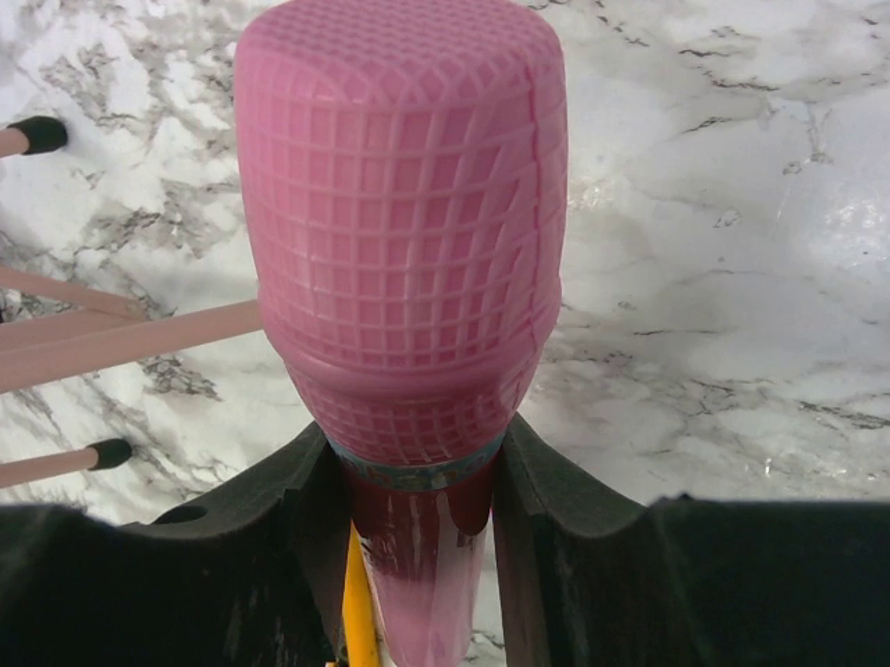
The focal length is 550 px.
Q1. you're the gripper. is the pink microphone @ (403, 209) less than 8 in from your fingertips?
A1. yes

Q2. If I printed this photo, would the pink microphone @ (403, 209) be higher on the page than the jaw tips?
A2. yes

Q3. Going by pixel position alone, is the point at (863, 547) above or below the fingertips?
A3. below

